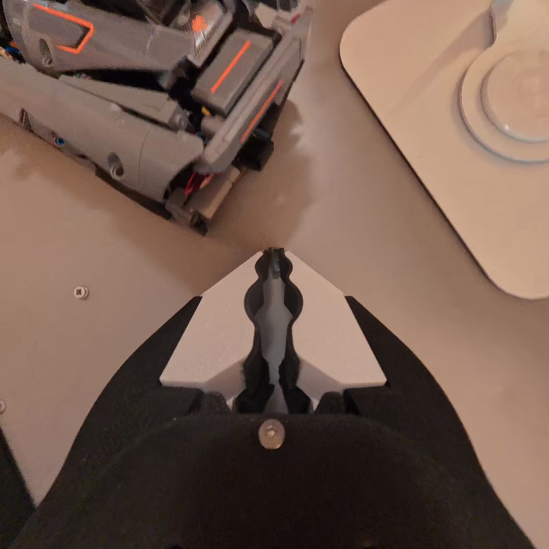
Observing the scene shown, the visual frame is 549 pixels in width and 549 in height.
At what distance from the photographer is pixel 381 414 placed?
57 mm

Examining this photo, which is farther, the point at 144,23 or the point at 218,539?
the point at 144,23

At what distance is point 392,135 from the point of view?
156 mm

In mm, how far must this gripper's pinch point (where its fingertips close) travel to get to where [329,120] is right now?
102

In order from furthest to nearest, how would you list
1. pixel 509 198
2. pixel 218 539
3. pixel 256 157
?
pixel 509 198 > pixel 256 157 > pixel 218 539

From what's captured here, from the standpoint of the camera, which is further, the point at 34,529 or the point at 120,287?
the point at 120,287

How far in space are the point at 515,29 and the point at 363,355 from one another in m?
0.247

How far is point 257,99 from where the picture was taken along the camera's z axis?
8.4 centimetres

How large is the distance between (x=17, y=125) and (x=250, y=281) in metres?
0.223

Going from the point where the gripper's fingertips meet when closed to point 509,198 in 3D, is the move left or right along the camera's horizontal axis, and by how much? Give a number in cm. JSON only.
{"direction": "right", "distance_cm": 15.2}

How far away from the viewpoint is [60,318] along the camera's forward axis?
0.516 feet

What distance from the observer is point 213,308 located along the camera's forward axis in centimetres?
8.7

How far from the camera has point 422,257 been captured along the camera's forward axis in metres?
0.152

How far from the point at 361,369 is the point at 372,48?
214 mm

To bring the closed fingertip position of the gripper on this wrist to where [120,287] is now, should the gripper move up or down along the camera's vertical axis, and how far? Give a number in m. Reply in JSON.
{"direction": "down", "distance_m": 0.024}

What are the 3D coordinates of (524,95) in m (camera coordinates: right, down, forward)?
(0.159, -0.113, 0.146)

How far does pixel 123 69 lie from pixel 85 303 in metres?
0.141

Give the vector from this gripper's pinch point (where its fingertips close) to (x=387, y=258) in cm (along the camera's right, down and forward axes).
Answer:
(7.5, 0.4, 0.0)

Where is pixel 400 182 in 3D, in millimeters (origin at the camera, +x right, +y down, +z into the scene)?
(86, -63, 157)

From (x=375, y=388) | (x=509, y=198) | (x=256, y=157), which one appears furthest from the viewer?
(x=509, y=198)

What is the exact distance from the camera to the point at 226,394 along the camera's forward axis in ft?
0.224

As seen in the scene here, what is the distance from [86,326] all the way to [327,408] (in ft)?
0.565

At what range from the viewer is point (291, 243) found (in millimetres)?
157

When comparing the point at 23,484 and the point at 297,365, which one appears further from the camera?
the point at 23,484

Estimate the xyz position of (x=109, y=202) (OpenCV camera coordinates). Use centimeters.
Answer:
(-11.8, -5.2, 16.4)

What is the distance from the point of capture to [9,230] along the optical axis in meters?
0.164
